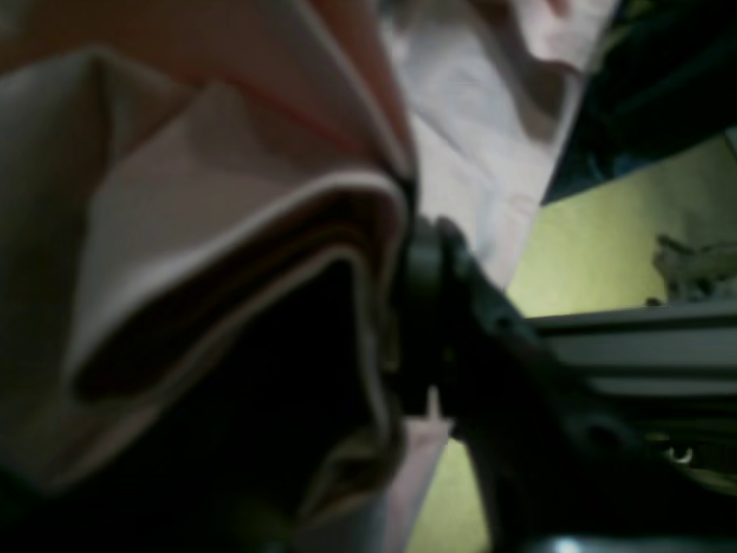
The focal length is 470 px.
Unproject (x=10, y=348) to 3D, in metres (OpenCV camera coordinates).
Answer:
(-0.096, 0.020, 0.132)

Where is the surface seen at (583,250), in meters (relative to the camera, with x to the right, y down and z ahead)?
(0.785, -0.093, 1.666)

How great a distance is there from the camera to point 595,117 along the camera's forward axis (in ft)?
3.242

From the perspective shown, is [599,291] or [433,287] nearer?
[433,287]

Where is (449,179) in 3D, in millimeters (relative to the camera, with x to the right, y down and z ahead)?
(43, -51, 247)

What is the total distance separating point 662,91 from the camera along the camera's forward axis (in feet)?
2.746

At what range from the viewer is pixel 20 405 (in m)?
0.132

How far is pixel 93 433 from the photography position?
0.453ft

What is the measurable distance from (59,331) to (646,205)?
2.238 metres

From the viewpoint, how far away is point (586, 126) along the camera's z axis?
100.8 centimetres

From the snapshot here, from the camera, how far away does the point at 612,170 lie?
1025mm

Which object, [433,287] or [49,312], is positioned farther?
[49,312]

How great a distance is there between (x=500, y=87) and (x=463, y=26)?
4.0 centimetres

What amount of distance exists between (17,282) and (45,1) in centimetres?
7.6

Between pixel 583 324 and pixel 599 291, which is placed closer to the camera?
pixel 583 324

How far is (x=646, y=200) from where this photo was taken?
1948 millimetres

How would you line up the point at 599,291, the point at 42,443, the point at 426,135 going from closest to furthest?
1. the point at 42,443
2. the point at 426,135
3. the point at 599,291

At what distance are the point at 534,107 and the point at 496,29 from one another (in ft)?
0.169

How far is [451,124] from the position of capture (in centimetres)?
25.3

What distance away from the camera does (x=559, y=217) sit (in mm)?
1611

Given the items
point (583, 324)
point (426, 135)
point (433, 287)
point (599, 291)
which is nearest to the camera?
point (433, 287)

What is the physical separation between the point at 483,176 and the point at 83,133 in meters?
0.190

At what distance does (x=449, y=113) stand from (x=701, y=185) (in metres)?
2.600
